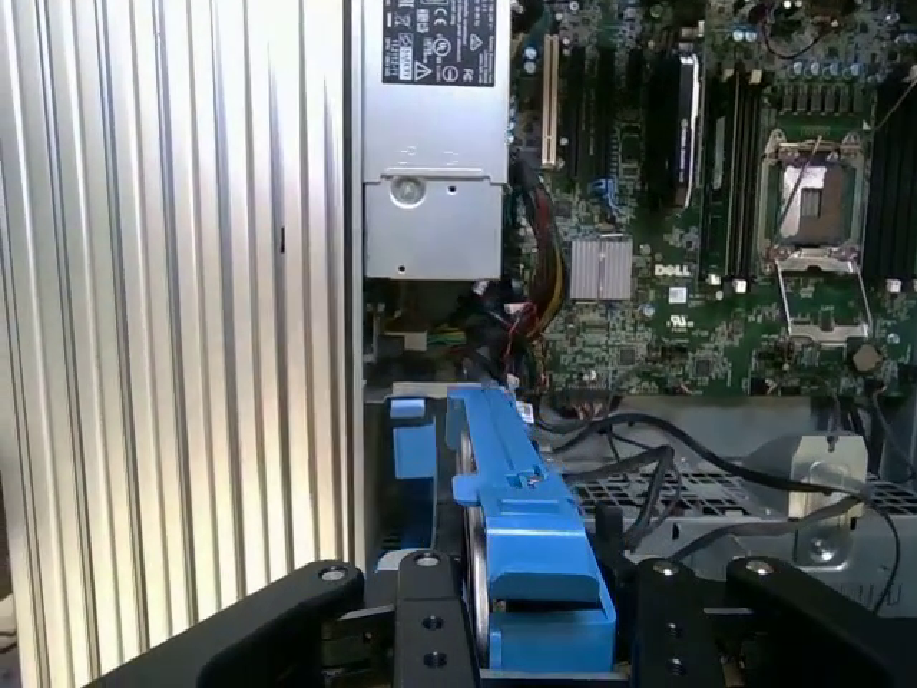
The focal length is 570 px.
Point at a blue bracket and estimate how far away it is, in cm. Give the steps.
Location: (411, 422)
Edge pixels: (396, 473), (436, 470)
Size in the image = √((436 - 396)² + (473 - 470)²) = 40 px
True size ≈ 2.0 cm
Depth = focal length × true size / size in the image = 570 × 2.0 / 40 = 28.5 cm
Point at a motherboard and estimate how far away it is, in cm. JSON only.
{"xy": [721, 146], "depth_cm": 41.0}
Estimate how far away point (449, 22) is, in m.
0.257
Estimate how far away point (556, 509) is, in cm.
11.4
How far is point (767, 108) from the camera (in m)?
0.412
